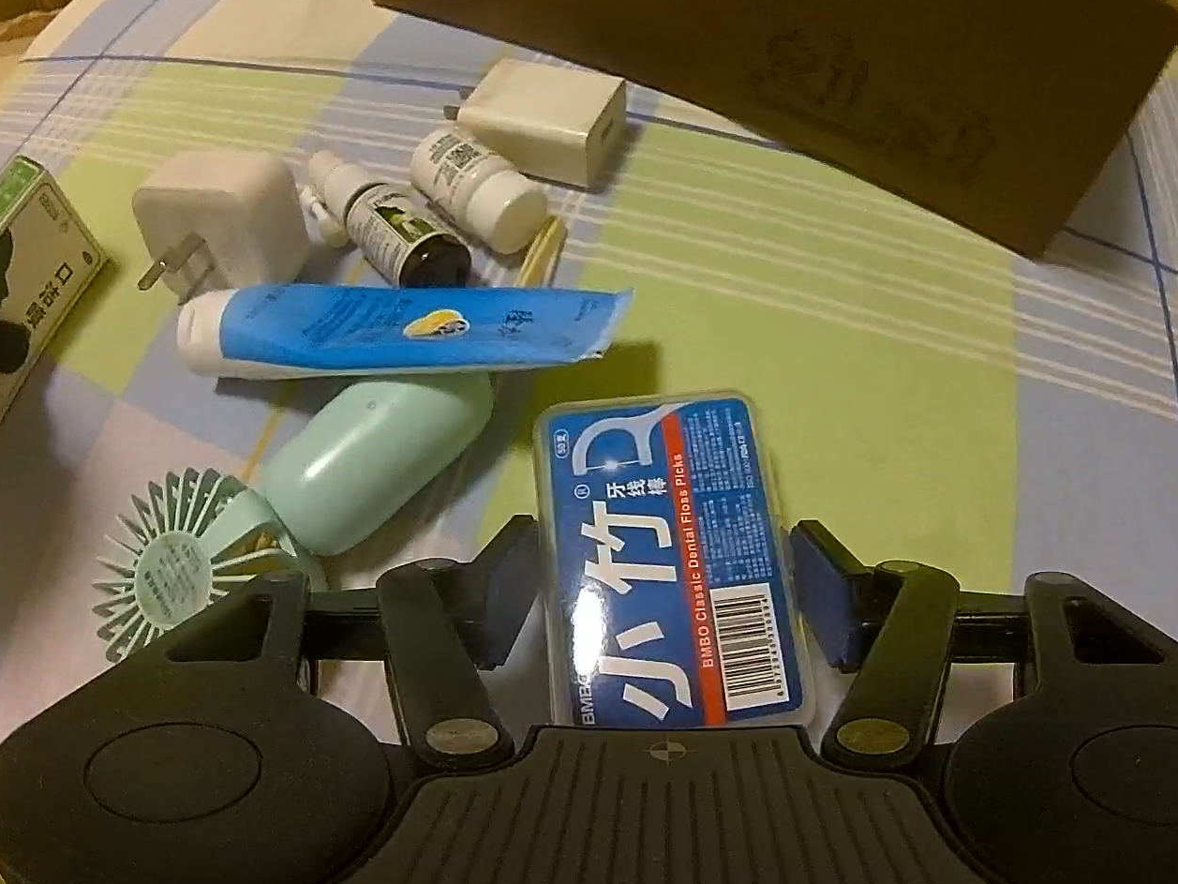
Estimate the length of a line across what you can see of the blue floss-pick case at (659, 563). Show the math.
Real span ≈ 4.5 cm
Edge pixels: (548, 572), (779, 554)
Apparent span = √((779 - 548)² + (572 - 554)²) = 232 px
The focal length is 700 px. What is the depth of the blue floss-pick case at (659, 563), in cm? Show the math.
Distance = focal length × real span / apparent span = 700 × 4.5 / 232 = 13.6 cm
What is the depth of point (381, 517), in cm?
16.3
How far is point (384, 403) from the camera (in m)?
0.164
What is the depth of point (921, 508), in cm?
18.9
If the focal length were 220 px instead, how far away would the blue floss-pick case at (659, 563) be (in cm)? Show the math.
Distance = focal length × real span / apparent span = 220 × 4.5 / 232 = 4.3 cm
